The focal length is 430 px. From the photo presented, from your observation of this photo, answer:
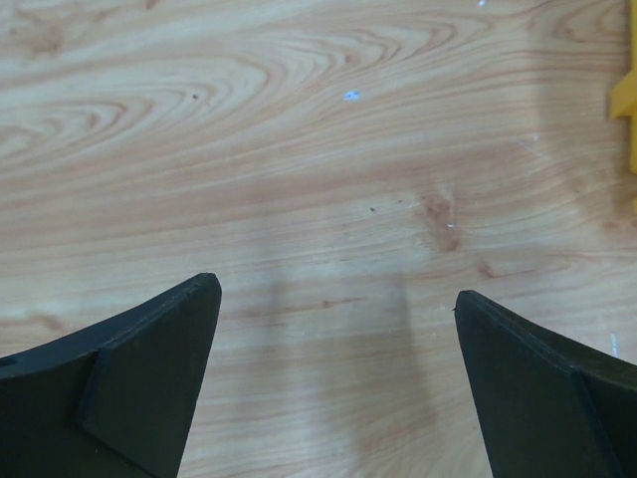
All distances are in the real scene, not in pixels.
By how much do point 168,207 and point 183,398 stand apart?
11.6 cm

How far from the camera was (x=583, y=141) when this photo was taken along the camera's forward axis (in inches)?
7.77

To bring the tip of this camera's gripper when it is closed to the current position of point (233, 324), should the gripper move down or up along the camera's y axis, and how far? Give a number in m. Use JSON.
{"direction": "down", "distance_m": 0.022}

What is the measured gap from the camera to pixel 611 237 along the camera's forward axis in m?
0.188

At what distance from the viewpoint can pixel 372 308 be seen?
201 mm

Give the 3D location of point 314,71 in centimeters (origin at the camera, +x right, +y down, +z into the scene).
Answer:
(-0.2, -8.9, 22.8)

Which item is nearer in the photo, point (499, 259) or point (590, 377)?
point (590, 377)

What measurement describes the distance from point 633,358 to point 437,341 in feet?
0.272

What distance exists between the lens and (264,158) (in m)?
0.224

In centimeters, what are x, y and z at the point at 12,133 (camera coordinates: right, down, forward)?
(-17.9, -6.1, 25.5)

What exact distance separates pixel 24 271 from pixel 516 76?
0.912 feet

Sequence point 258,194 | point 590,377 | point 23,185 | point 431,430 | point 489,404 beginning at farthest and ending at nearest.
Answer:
point 23,185, point 258,194, point 431,430, point 489,404, point 590,377

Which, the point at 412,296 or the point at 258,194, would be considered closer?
the point at 412,296

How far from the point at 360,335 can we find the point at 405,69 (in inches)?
5.35

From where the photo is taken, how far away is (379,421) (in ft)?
0.629

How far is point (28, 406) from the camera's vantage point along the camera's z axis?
0.221 feet

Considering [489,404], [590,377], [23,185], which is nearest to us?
[590,377]

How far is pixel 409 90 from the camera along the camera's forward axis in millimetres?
217

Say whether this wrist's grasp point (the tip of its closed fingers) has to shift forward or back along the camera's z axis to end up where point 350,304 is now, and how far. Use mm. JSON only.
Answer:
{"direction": "forward", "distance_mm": 54}

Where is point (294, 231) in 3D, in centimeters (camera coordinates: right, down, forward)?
(-1.2, -0.4, 21.5)

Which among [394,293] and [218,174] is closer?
[394,293]

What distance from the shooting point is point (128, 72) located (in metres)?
0.249

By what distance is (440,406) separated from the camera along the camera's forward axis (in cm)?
18.8

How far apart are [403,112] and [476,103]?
0.036 m

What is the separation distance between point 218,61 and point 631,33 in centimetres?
20.9

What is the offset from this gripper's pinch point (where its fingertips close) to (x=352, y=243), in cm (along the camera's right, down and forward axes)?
(1.2, -1.8, 5.9)

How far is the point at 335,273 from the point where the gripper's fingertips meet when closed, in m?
0.059
